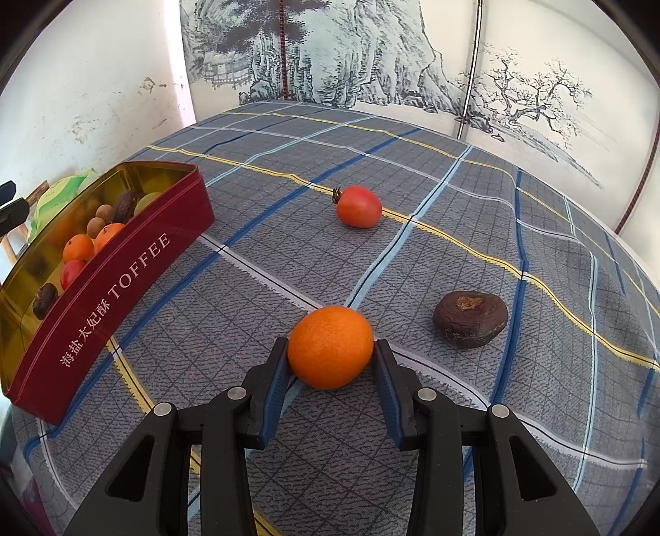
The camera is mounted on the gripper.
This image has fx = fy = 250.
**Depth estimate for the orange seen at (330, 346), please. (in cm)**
9.7 centimetres

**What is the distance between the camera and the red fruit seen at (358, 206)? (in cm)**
17.6 centimetres

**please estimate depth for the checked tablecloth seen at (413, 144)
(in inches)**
13.1 inches

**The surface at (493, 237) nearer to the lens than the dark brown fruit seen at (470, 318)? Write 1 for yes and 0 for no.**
0

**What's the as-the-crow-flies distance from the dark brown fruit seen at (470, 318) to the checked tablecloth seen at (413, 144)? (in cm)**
31.8 centimetres

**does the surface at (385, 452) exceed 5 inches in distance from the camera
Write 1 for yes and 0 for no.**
0

